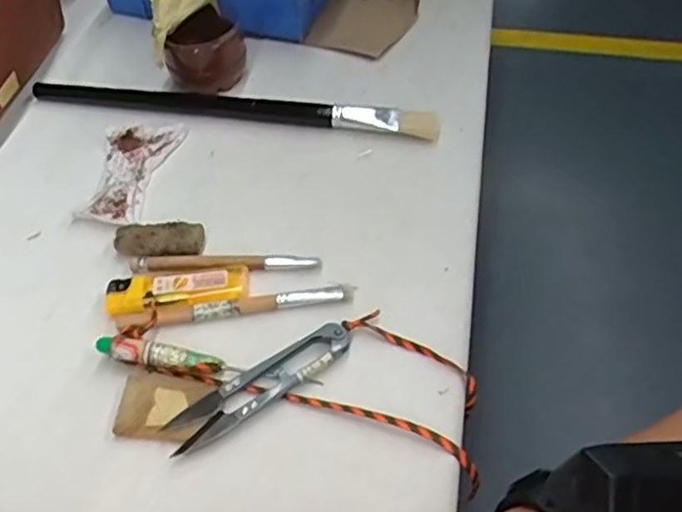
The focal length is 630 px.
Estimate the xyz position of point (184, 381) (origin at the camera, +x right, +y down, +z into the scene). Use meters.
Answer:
(-0.081, 0.064, 0.322)

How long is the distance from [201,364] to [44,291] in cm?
12.1

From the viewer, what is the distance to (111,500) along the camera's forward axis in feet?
0.952

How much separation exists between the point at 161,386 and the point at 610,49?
1.892 metres

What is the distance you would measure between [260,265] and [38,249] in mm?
142

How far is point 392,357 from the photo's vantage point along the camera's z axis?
0.334 meters

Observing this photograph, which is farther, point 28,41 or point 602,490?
point 28,41

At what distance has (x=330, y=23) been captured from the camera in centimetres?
55.8

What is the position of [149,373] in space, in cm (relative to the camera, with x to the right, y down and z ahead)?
(-9.9, 6.1, 32.5)

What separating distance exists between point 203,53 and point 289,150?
105mm

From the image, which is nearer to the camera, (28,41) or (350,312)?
(350,312)

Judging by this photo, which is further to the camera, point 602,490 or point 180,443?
point 180,443

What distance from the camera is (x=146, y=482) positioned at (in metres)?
0.293

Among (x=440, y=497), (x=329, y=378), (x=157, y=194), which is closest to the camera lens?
(x=440, y=497)

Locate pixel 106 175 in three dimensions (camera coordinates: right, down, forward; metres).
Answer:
(-0.158, -0.054, 0.422)

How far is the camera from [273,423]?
1.012 ft

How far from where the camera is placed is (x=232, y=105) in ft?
1.490

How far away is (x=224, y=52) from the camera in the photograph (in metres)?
0.474

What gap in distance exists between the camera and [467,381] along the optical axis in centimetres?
32.4

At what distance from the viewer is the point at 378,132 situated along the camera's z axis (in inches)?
17.33

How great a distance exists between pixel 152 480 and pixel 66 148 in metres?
0.254

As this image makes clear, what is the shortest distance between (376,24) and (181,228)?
10.59 inches

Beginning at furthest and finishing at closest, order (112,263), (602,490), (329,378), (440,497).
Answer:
(112,263) → (329,378) → (440,497) → (602,490)
